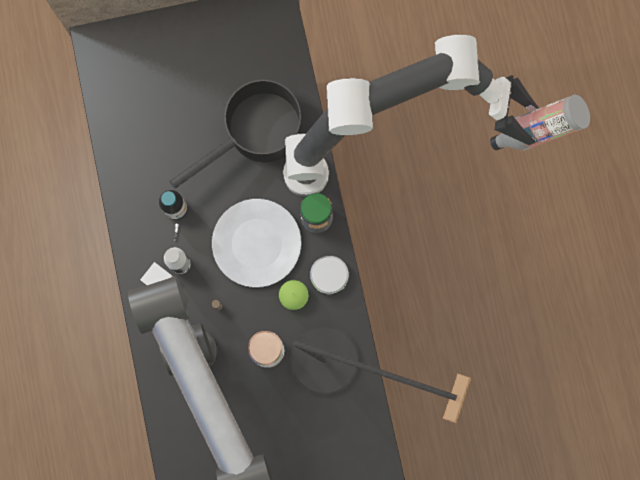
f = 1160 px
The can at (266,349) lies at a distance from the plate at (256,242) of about 0.27 metres.
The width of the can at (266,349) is 0.08 metres.
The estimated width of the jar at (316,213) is 0.07 metres.
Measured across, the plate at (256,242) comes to 0.20 metres.
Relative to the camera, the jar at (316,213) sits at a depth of 2.51 metres.
